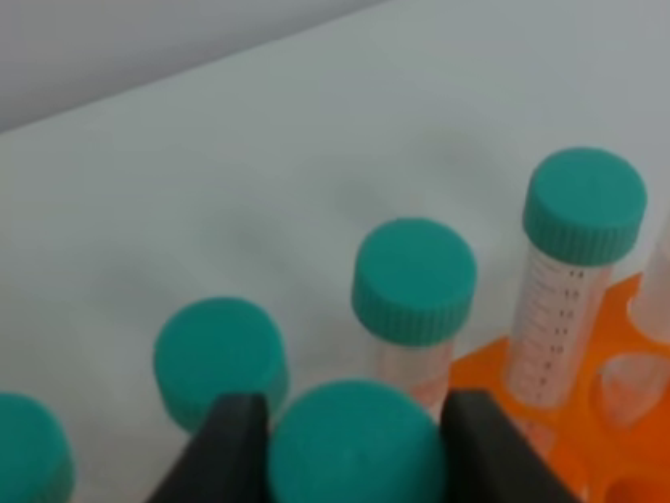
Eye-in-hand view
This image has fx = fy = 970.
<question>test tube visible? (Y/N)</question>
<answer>Y</answer>
